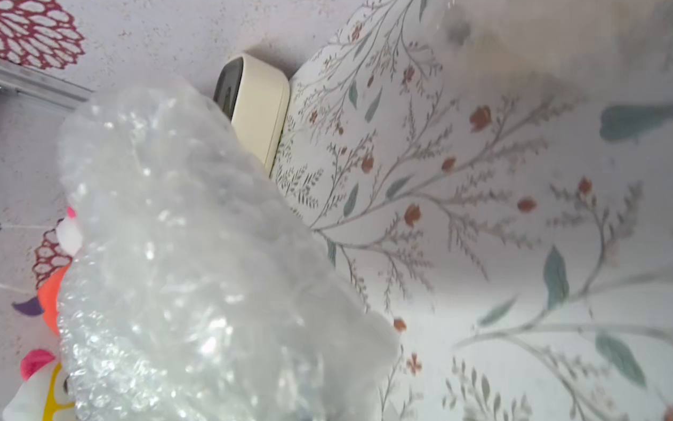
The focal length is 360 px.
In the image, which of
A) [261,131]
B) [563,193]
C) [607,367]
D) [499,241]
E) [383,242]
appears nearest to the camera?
[607,367]

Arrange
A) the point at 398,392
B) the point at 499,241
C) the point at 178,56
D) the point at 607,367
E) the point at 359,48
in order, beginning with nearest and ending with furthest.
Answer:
the point at 607,367, the point at 499,241, the point at 398,392, the point at 359,48, the point at 178,56

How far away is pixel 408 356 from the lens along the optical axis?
0.244 metres

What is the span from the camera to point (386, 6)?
13.86 inches

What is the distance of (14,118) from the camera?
0.526 m

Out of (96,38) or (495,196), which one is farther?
(96,38)

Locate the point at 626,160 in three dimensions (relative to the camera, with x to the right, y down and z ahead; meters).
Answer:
(0.133, -0.021, 0.174)

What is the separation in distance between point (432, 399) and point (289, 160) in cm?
30.6

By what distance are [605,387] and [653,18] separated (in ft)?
0.523

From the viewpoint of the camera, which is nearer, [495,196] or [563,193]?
[563,193]

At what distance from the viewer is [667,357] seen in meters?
0.147

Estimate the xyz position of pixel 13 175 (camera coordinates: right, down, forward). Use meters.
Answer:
(-0.480, -0.047, 0.507)

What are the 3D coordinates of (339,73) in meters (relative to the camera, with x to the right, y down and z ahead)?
(0.002, -0.136, 0.395)

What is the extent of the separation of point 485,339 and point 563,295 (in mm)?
47

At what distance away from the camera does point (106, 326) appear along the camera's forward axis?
12.2 cm

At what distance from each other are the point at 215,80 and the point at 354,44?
26.9 cm

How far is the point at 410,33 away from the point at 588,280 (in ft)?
0.749

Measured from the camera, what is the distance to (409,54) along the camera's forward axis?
0.312m

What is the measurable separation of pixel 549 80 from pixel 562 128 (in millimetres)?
29

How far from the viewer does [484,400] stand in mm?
198

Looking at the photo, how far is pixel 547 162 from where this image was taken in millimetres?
202

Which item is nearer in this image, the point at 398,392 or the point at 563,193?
the point at 563,193

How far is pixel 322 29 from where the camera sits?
45.8 cm
